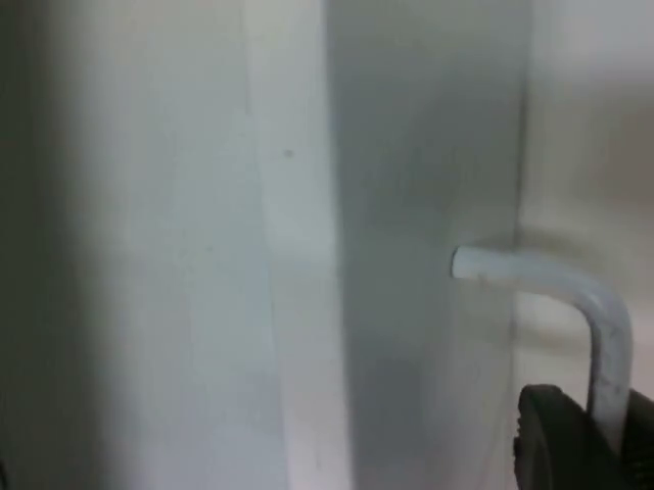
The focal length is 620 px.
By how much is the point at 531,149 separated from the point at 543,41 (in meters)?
0.023

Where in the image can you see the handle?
[607, 319]

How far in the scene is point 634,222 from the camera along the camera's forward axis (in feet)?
0.437

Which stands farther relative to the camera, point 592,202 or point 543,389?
point 592,202

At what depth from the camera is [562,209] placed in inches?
5.57

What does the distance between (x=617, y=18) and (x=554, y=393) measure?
0.074 meters

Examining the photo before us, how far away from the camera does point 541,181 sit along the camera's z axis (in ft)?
0.468

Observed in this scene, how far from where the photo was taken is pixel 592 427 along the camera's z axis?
9.9 centimetres

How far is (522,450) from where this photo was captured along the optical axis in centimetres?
11.8

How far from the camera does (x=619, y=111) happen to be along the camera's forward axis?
128 millimetres

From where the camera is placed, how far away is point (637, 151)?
128 millimetres

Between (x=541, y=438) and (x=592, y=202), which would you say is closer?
(x=541, y=438)

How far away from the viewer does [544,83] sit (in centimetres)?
13.6

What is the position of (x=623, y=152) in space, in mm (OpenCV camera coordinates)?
(60, -21, 130)

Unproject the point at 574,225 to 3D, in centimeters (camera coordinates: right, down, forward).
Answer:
(5.4, -0.7, 14.1)

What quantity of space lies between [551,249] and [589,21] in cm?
4.9
